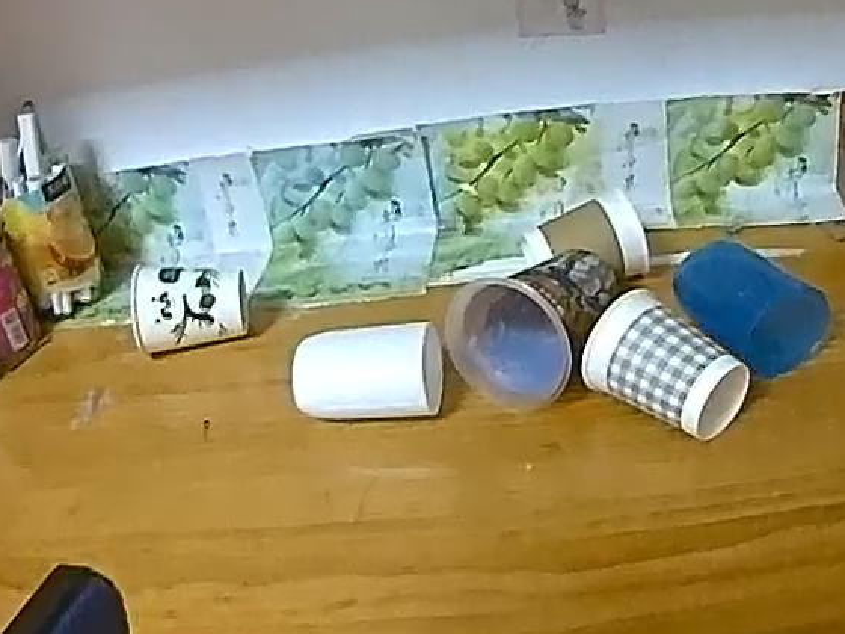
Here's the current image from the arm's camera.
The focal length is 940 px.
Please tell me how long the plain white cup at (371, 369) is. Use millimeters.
101
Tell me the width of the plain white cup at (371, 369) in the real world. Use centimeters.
5.9
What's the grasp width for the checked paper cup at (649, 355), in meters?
0.060
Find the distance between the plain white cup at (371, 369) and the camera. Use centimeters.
58.4
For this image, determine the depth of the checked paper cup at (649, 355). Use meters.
0.552
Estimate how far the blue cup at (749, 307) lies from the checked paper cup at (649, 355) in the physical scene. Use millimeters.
87
